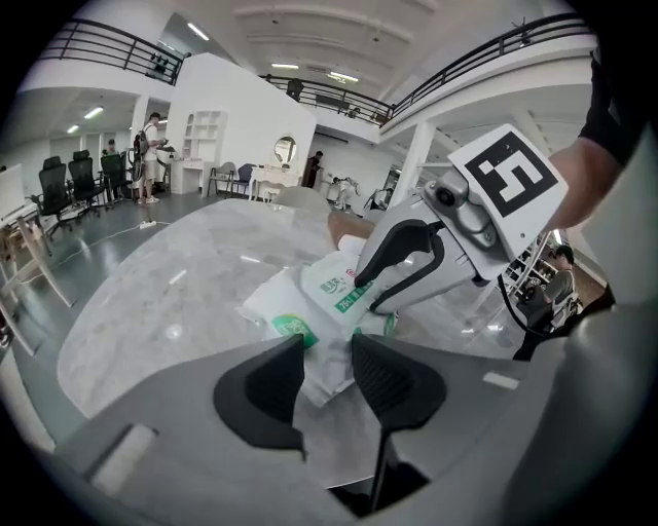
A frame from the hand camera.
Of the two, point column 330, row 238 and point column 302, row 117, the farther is point column 302, row 117.
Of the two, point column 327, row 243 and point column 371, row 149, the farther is point column 371, row 149.
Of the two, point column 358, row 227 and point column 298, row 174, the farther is point column 298, row 174.
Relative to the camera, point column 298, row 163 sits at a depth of 10.8 feet.
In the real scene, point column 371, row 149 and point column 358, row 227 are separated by 20.3 feet, point to point.
